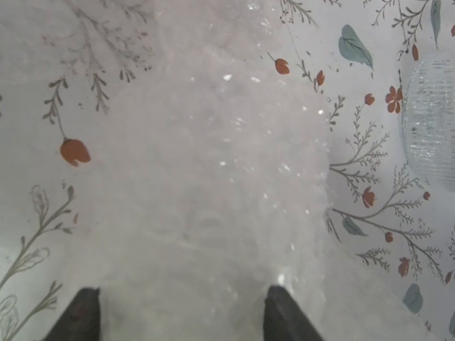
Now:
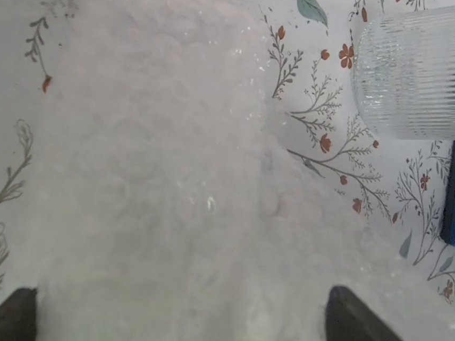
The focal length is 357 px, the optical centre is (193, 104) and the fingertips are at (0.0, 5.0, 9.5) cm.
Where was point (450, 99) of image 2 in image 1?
out of view
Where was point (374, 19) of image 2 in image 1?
[426, 57]
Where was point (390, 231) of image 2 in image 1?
[442, 294]
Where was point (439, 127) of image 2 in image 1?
out of view
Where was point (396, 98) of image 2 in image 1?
[452, 149]
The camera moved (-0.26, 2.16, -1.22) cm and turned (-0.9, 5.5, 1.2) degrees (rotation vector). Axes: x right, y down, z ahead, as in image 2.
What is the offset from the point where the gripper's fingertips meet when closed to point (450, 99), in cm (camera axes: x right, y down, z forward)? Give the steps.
Same point in image 1: out of view, so can't triangulate
Estimated depth ≈ 20.8 cm
Right of the camera = (x - centre x) * depth / focal length = (450 - 193) * 20.8 / 357 = 15.0 cm
Down from the camera = (y - centre y) * depth / focal length = (99 - 104) * 20.8 / 357 = -0.3 cm
From the fingertips = (right, down, depth) - fingertips = (15.0, -0.3, 20.8) - (0.0, 5.0, 9.5) = (15.0, -5.3, 11.3) cm
Between the fingers? no
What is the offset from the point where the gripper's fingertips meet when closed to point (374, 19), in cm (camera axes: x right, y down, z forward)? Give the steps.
Same point in image 1: (426, 57)
Lens distortion: small, but non-square pixels can throw off triangulation
Estimated depth ≈ 25.4 cm
Right of the camera ≈ 12.9 cm
Down from the camera ≈ -5.7 cm
From the fingertips = (right, down, depth) - fingertips = (12.9, -5.7, 25.4) - (0.0, 5.0, 9.5) = (12.9, -10.7, 15.9) cm
Between the fingers? no
